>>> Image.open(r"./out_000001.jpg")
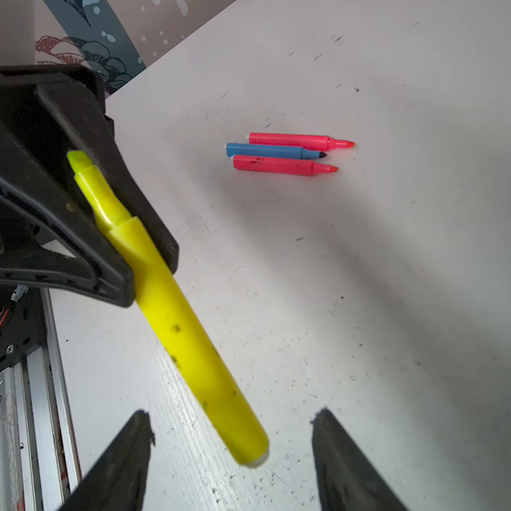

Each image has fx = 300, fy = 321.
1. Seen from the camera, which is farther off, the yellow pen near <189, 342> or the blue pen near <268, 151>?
the blue pen
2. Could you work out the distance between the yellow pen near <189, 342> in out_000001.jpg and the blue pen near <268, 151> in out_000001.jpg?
11.2 inches
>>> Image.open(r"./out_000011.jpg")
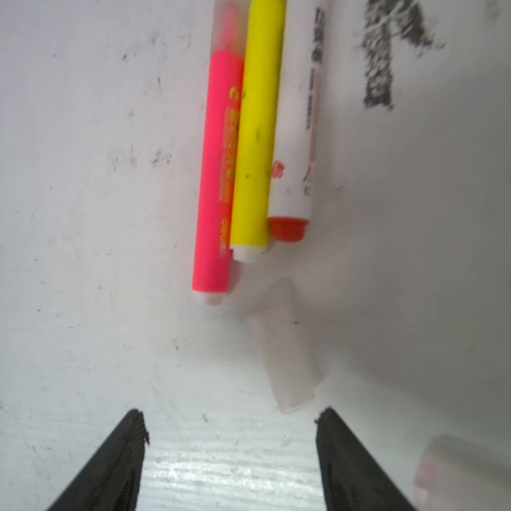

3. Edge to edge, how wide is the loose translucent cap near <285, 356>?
0.7 inches
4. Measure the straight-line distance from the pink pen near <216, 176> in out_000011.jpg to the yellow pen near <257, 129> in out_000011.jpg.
0.9 inches
